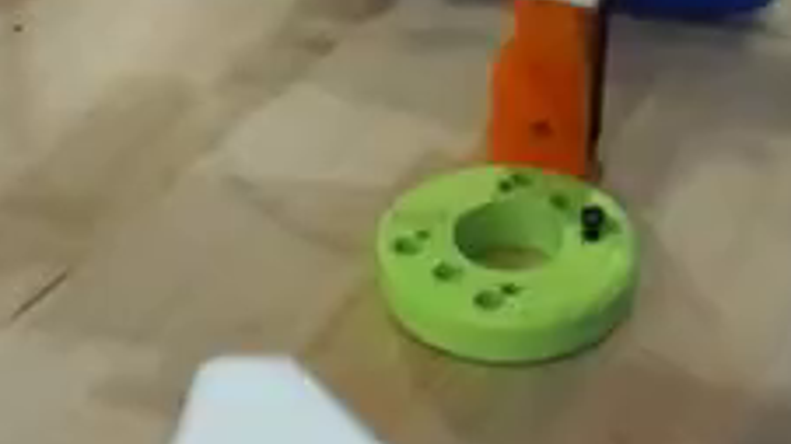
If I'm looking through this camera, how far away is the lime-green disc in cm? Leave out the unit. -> 45.0
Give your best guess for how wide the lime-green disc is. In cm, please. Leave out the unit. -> 8.4
